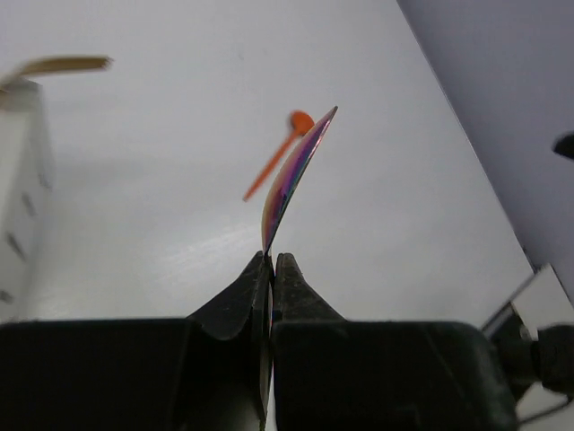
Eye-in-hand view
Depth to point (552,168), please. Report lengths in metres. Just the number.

0.656

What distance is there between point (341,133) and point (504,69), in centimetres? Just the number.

40.2

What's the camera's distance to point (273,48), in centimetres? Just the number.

50.9

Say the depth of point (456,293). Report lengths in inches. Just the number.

21.7

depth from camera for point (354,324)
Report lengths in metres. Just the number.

0.034

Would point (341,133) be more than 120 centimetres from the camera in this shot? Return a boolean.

false

